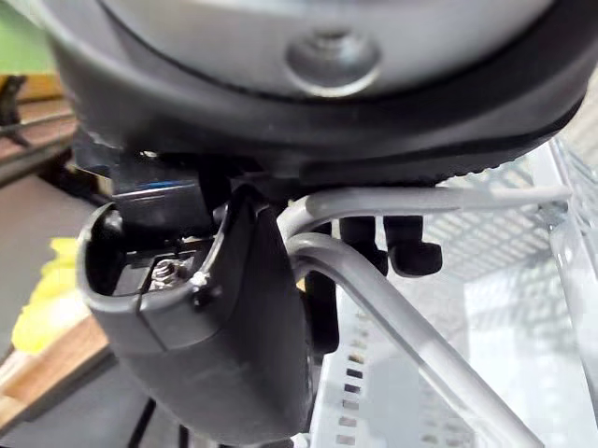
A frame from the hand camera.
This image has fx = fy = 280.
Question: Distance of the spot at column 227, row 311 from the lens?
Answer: 0.050 m

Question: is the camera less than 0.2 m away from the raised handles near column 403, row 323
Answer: yes

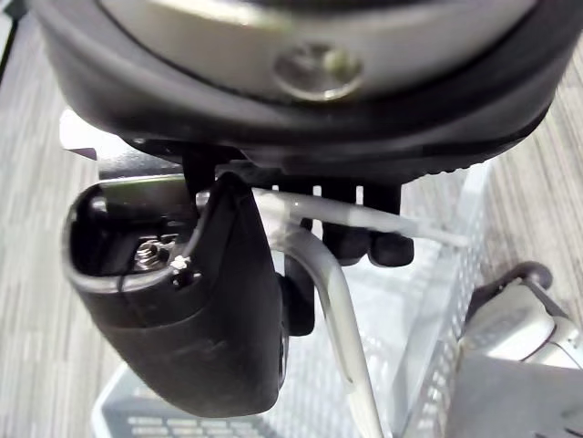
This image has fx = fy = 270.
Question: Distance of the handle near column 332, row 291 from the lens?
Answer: 0.100 m

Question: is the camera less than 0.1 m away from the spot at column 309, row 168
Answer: yes

